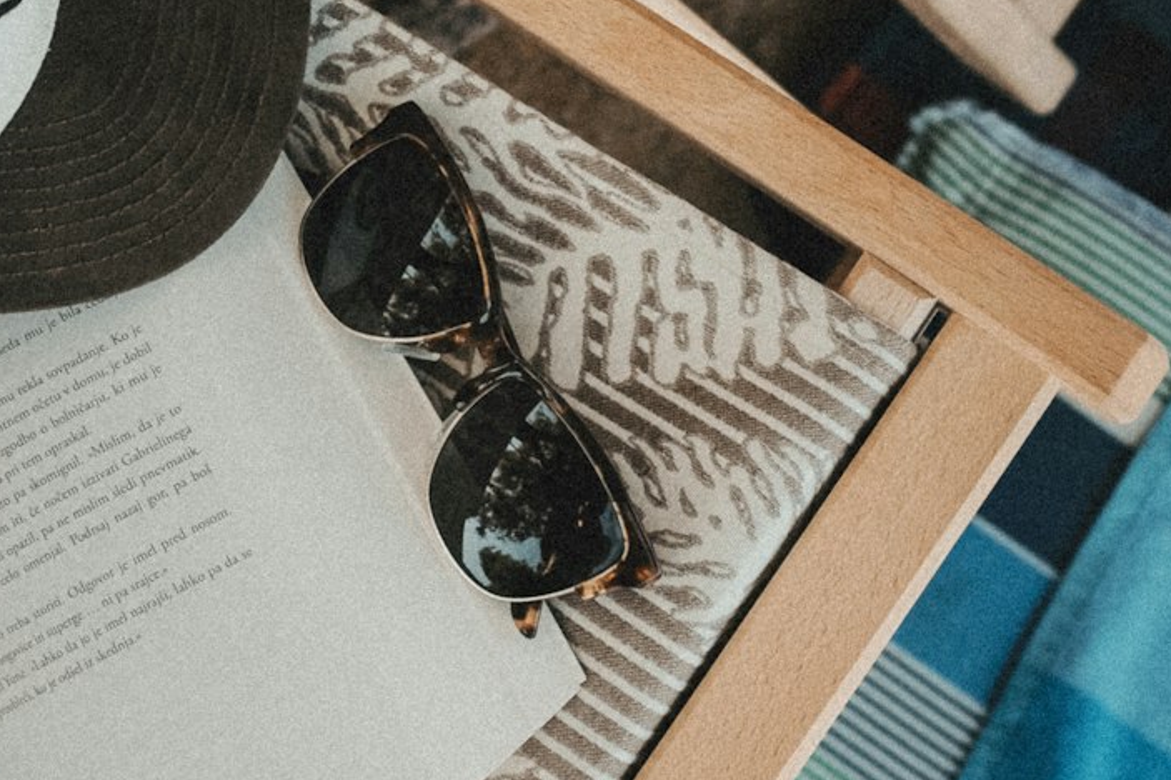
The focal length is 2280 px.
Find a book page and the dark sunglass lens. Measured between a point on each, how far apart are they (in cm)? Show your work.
Book page: at (172, 575), depth ≈ 63.0 cm
Dark sunglass lens: at (522, 495), depth ≈ 61.1 cm
Difference across the image ≈ 9.9 cm
Depth difference = 63.0 - 61.1 = 1.9 cm
Total distance = √(difference across the image² + depth difference²) = √(9.9² + 1.9²) = 10.1 cm
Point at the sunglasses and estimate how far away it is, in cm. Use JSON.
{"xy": [498, 410], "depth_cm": 62.1}
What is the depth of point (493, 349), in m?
0.630
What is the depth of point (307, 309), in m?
0.640
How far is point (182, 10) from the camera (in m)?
0.642
